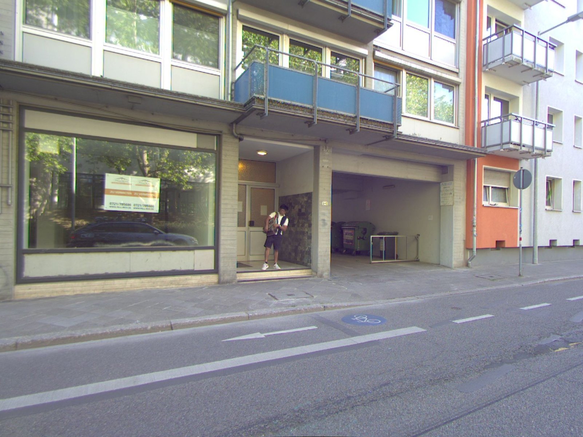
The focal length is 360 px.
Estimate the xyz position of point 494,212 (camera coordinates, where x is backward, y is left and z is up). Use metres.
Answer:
(-12.50, -7.35, 0.19)

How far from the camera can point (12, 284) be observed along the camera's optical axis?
673 cm

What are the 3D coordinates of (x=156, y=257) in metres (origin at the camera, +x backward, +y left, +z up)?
(-7.80, 2.83, -0.79)

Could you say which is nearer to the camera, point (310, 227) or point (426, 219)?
point (310, 227)

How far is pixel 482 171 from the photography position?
12.7m

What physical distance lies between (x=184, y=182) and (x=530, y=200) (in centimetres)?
1292

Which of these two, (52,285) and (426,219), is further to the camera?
(426,219)

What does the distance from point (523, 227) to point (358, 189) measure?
272 inches

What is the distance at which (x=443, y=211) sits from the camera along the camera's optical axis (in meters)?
12.0

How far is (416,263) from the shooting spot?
11595 millimetres

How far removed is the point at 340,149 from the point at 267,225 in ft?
10.3

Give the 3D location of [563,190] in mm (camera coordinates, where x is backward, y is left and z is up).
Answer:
(-14604, -11662, 1170)

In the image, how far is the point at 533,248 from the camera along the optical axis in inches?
542

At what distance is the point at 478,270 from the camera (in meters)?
10.9

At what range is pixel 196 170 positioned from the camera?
982 centimetres

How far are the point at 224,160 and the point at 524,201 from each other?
11.7 m

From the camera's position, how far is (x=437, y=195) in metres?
12.4

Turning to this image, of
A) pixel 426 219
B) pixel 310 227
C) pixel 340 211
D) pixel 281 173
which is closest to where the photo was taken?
pixel 310 227

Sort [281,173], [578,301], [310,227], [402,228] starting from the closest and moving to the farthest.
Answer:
[578,301] < [310,227] < [281,173] < [402,228]

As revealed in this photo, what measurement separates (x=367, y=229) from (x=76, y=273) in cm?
1090

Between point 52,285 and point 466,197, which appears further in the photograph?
point 466,197

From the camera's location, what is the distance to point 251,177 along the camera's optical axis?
37.0ft

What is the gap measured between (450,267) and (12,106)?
11.7 meters
